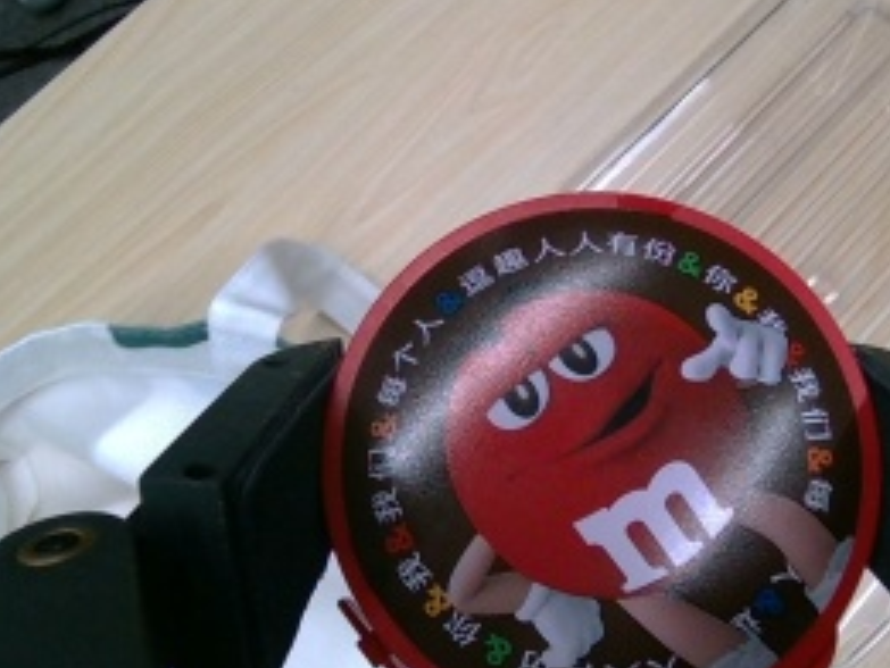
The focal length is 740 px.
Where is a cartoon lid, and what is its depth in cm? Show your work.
Position in the image: (605, 437)
Edge pixels: (329, 470), (878, 470)
Size in pixels = 878 - 329 = 549 px
Physical size ≈ 6.6 cm
Depth = focal length * physical size / size in pixels = 740 * 6.6 / 549 = 8.9 cm
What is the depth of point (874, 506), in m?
0.088
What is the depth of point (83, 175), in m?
0.346
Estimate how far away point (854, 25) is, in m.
0.337
